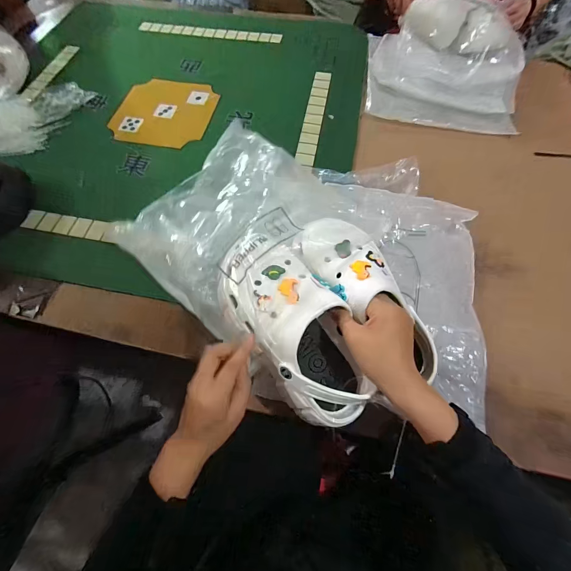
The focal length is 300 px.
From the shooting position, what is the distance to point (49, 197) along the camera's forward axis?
539 millimetres

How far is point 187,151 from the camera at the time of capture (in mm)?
621

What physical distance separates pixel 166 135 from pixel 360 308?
1.825 ft

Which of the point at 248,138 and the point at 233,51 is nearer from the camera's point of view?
the point at 248,138

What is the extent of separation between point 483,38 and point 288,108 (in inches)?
16.57

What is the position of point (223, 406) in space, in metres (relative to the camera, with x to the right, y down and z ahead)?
(-0.065, 0.127, 0.322)

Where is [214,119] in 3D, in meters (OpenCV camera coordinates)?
(-0.156, -0.365, 0.657)

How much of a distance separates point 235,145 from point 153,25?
563mm

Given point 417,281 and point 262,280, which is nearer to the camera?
point 262,280

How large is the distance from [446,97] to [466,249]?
0.384 metres

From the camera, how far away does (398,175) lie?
568 mm

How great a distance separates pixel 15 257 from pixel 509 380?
1.038 metres

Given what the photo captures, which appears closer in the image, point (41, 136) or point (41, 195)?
point (41, 195)

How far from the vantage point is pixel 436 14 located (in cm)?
65.8

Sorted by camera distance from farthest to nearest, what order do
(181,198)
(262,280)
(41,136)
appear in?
(41,136), (181,198), (262,280)

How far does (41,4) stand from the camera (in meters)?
0.831

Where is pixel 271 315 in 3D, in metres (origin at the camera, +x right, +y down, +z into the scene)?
(-0.016, 0.033, 0.340)

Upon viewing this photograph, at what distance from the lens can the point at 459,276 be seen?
0.493 metres

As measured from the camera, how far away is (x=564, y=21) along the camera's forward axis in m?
1.453

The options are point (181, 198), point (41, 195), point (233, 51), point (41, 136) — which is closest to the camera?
point (181, 198)

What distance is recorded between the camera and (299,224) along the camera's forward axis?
0.394 m

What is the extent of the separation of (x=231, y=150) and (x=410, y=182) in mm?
330

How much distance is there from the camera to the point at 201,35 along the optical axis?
773mm
